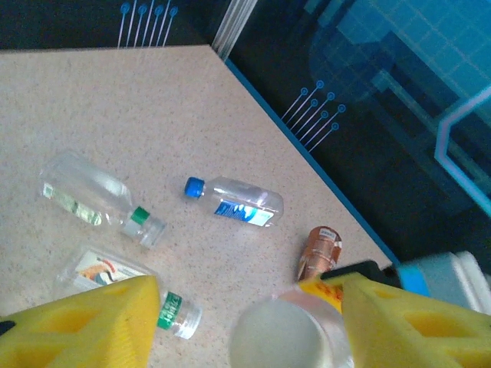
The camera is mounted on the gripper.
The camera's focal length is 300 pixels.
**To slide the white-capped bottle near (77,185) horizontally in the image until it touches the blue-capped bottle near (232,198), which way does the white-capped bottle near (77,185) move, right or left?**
Right

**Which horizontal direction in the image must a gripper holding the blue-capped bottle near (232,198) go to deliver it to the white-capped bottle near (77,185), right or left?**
Left

